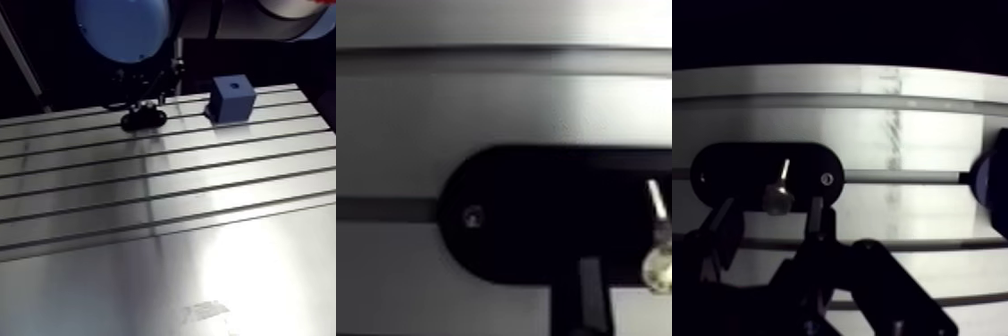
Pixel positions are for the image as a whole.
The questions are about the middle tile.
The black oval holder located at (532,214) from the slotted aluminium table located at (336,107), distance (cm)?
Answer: 7.5 cm
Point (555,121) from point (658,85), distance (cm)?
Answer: 3.5 cm
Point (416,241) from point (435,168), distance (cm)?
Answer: 2.6 cm
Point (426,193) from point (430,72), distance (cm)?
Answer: 4.0 cm
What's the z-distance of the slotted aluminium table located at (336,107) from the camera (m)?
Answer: 0.227 m
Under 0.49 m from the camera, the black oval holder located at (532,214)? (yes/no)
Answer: yes
